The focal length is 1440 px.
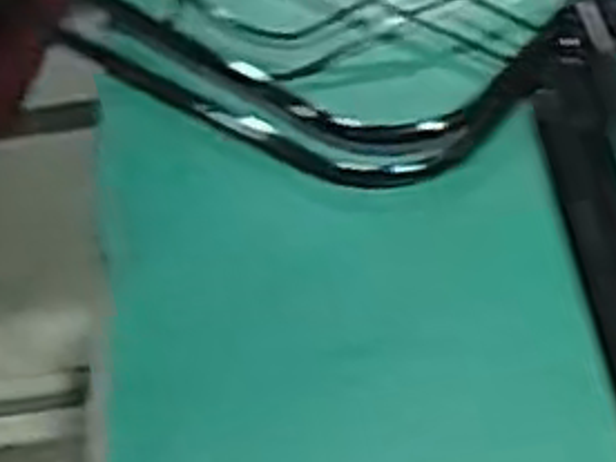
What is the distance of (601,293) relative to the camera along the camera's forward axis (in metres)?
0.788

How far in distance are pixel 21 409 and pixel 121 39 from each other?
0.563 meters

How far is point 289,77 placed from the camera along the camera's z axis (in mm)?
885

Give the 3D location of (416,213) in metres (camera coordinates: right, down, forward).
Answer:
(0.061, -0.010, 0.810)

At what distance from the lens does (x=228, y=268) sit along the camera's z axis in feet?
2.598

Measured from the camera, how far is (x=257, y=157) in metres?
0.845

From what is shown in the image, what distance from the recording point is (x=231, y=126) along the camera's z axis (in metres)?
0.856

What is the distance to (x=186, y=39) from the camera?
0.893 m

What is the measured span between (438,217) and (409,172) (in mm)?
34

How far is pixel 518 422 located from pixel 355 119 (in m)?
0.223

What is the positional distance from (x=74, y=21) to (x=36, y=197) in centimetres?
83.5

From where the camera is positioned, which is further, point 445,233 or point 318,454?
point 445,233

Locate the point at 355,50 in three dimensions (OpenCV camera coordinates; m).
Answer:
(0.030, -0.113, 0.893)

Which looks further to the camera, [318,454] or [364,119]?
[364,119]

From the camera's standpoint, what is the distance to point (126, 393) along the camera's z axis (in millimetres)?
745

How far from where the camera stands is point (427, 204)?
0.813m

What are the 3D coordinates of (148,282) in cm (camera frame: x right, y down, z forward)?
(-8.5, 2.7, 78.8)

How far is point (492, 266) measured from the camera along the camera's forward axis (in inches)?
30.99

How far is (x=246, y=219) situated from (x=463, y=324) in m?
0.140

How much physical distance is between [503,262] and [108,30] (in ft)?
0.955
